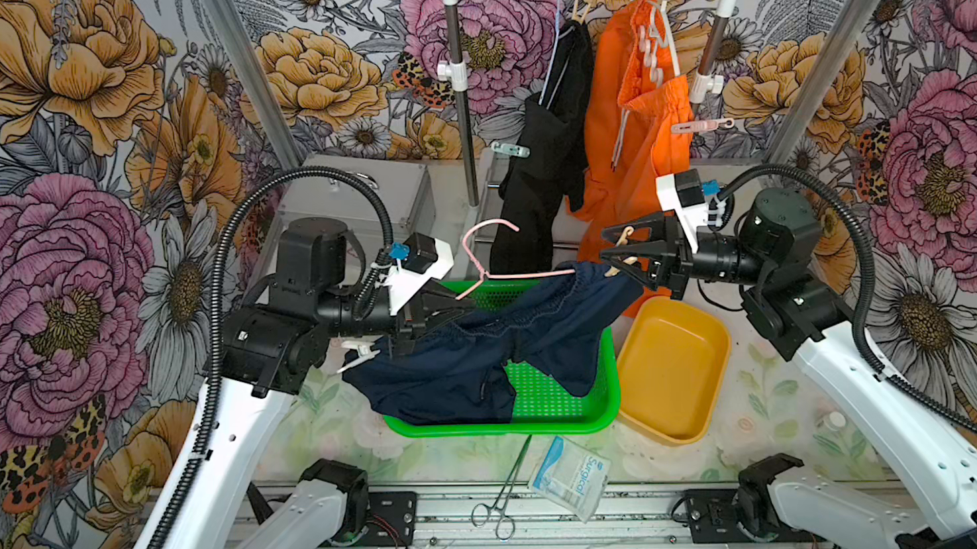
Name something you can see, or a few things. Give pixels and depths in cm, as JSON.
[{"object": "pink clothespin", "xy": [679, 127], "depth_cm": 67.5}, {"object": "yellow plastic tray", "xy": [674, 355], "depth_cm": 93.0}, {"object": "white hanger", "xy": [669, 36], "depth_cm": 70.4}, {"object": "metal surgical scissors", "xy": [505, 528], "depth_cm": 75.1}, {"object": "surgical mask packet", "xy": [572, 477], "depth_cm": 78.9}]
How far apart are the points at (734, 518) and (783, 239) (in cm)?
48.9
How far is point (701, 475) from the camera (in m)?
0.798
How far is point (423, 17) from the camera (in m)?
0.985
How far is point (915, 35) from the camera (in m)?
0.842
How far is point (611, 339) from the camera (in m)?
0.841
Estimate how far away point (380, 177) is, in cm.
98.2
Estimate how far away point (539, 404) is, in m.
0.864
